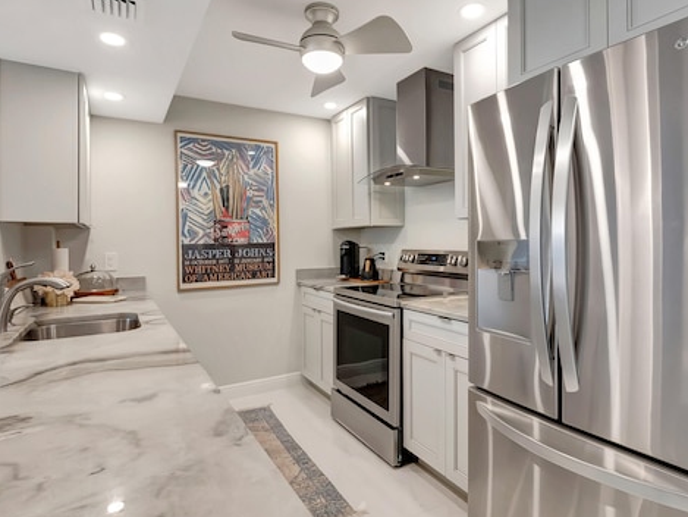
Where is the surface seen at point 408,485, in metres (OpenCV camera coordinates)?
(0.34, 1.16, 2.16)

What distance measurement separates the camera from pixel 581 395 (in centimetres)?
112

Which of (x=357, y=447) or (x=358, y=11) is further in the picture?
(x=357, y=447)

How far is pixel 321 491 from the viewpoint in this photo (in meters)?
2.13

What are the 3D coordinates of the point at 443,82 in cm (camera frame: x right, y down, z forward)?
(64, -112, 264)

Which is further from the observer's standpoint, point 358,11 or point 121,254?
point 121,254

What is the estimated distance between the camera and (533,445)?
1.23 meters

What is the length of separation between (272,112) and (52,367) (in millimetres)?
2868

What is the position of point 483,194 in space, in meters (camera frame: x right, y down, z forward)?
(0.49, -0.23, 1.45)

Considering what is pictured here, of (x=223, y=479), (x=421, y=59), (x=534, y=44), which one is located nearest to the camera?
(x=223, y=479)

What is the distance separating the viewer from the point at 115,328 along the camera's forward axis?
84.2 inches

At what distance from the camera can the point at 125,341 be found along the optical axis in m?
1.44

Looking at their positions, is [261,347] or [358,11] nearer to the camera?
[358,11]

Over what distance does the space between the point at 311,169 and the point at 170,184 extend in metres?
1.17

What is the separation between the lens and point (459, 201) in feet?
7.49

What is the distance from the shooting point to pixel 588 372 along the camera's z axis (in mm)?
1100

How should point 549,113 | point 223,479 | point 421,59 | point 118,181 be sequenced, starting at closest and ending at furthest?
point 223,479 < point 549,113 < point 421,59 < point 118,181

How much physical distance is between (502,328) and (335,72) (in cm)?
158

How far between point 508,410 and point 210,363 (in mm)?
2605

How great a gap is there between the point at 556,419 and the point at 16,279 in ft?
8.83

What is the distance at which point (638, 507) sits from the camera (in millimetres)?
1007

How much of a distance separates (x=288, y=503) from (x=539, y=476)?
1021 millimetres

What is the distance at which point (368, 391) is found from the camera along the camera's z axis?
8.54 feet
